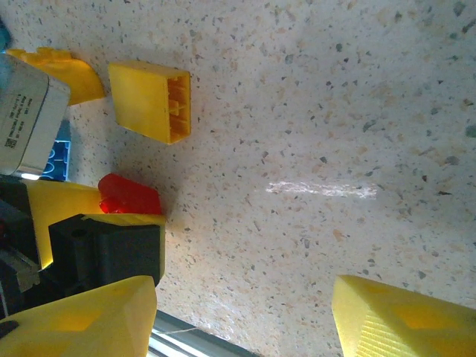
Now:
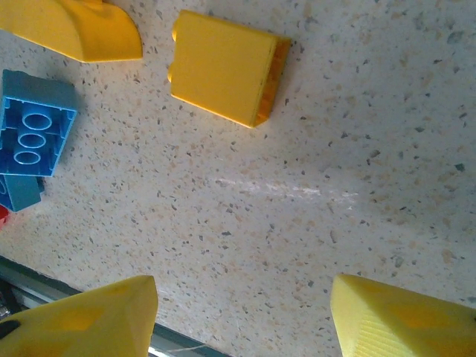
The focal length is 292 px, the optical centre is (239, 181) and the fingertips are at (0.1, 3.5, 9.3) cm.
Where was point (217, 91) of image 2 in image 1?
[142, 119]
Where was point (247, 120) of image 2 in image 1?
[165, 138]
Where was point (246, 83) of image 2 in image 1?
[157, 111]
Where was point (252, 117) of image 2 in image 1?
[168, 136]
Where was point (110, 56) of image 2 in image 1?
[84, 99]
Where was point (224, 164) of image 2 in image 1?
[172, 173]
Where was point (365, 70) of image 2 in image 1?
[240, 89]
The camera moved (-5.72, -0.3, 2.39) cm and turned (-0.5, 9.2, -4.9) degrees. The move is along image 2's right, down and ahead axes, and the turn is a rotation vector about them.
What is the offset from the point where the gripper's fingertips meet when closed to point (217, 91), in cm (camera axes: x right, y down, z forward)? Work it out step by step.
In image 1: (142, 119)
Lens distortion: small
Without the rotation = (142, 119) rotated by (0.5, -9.2, 4.9) degrees = (93, 101)
Parallax in x = 93 - 217 = -124 px
Pixels from centre = 93 - 239 = -146 px
Depth = (focal length · move right - pixels from centre · move ahead) / parallax = (292 · (-5.72) - (-146) · 2.39) / (-124) = (-1670.24 - (-348.94)) / (-124) = -1321.3 / (-124) = 10.7 cm
Right of the camera = (x - centre x) · depth / focal length = (217 - 239) · 10.7 / 292 = -0.8 cm
Down from the camera = (y - centre y) · depth / focal length = (91 - 181) · 10.7 / 292 = -3.3 cm
From the fingertips = (right, down, depth) - fingertips = (-0.8, -3.3, 10.7) - (0.1, 3.5, 9.3) = (-0.9, -6.8, 1.4) cm
Between the fingers? no
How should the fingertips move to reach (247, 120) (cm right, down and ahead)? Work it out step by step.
In image 1: (165, 138)
Lens distortion: small
Without the rotation = (165, 138) rotated by (0.5, -9.2, 4.9) degrees = (117, 124)
Parallax in x = 117 - 247 = -130 px
Pixels from centre = 117 - 239 = -122 px
Depth = (focal length · move right - pixels from centre · move ahead) / parallax = (292 · (-5.72) - (-122) · 2.39) / (-130) = (-1670.24 - (-291.58)) / (-130) = -1378.66 / (-130) = 10.6 cm
Right of the camera = (x - centre x) · depth / focal length = (247 - 239) · 10.6 / 292 = 0.3 cm
Down from the camera = (y - centre y) · depth / focal length = (120 - 181) · 10.6 / 292 = -2.2 cm
From the fingertips = (right, down, depth) - fingertips = (0.3, -2.2, 10.6) - (0.1, 3.5, 9.3) = (0.2, -5.7, 1.3) cm
Between the fingers? no
